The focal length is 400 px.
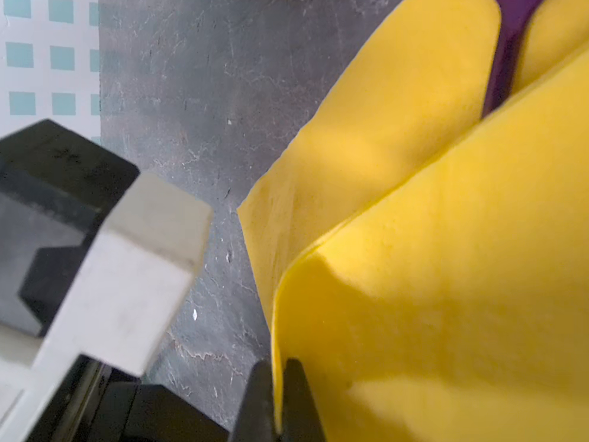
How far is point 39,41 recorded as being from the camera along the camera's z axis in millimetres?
495

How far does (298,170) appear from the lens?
0.503 feet

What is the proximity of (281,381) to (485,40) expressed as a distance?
84 mm

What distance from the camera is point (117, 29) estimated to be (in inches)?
14.83

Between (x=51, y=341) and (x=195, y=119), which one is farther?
(x=195, y=119)

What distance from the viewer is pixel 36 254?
7.3 centimetres

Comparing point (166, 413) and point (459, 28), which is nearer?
point (459, 28)

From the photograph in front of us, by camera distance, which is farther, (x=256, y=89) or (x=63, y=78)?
(x=63, y=78)

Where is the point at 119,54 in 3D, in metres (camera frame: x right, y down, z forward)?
(-0.180, -0.160, 0.380)

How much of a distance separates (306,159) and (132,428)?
0.316ft

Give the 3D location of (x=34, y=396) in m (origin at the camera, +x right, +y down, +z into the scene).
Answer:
(-0.051, 0.031, 0.080)

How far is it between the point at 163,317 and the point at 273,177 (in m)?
0.099

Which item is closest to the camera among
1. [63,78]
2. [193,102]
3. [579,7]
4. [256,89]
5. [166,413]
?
[579,7]

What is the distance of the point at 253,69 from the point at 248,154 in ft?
0.125

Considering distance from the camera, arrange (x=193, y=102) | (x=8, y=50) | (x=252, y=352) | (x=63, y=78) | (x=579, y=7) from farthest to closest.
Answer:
1. (x=63, y=78)
2. (x=8, y=50)
3. (x=193, y=102)
4. (x=252, y=352)
5. (x=579, y=7)

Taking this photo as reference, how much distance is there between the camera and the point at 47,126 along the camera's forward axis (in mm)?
86

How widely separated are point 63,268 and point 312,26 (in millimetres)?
110

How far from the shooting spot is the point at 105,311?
0.254ft

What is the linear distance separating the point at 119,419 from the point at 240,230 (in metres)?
0.098

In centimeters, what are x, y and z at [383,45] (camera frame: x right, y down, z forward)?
(2.6, -4.9, 11.2)

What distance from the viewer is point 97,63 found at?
0.543 meters

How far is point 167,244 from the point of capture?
7.8cm

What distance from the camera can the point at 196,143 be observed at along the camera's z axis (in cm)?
23.9
